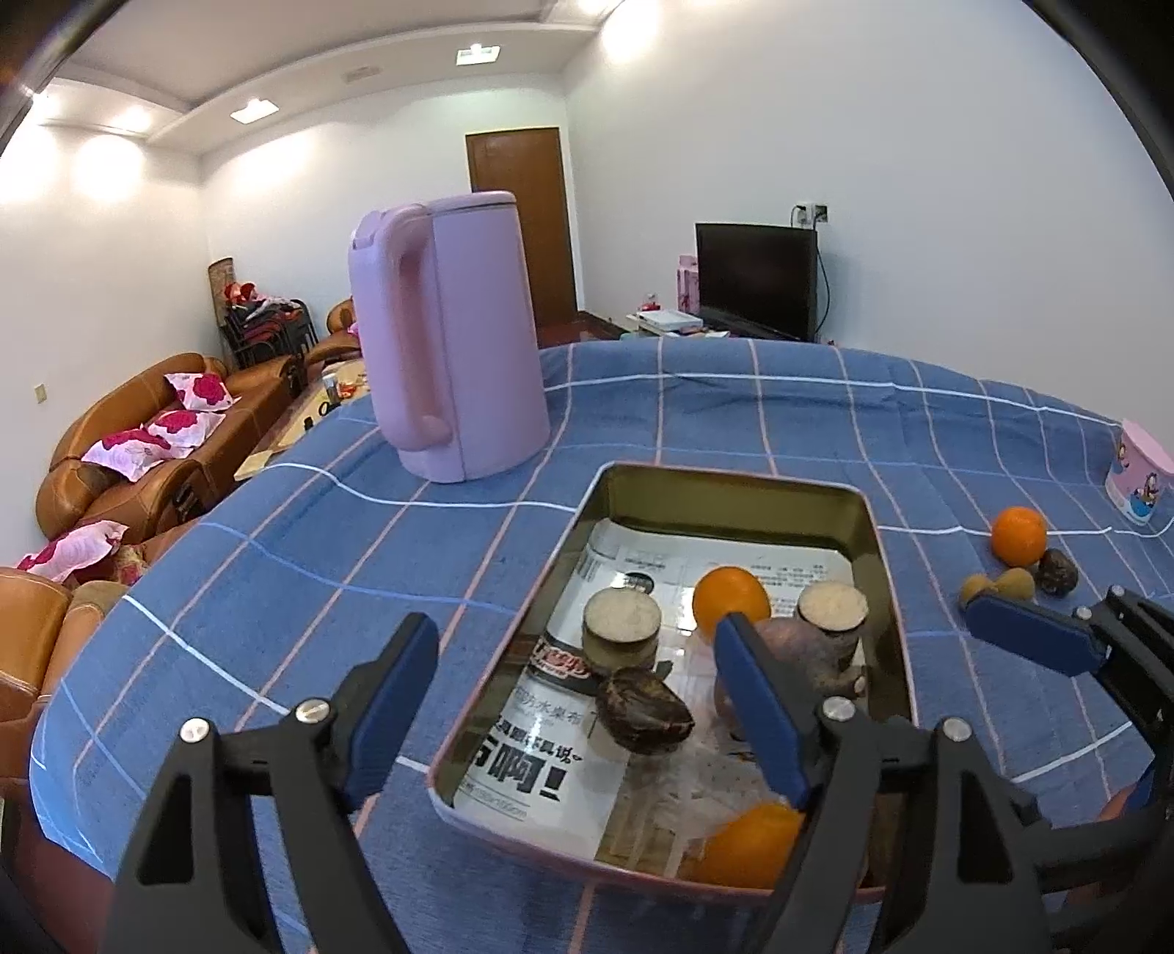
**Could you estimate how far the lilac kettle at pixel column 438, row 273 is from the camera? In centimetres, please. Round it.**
About 26 centimetres.

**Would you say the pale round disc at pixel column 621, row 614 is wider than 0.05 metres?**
nope

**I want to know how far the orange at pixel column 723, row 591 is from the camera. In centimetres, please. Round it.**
About 18 centimetres.

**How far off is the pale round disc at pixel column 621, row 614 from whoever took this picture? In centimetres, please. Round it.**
18 centimetres.

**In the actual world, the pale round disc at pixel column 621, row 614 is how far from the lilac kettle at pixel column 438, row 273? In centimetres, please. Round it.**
My estimate is 24 centimetres.

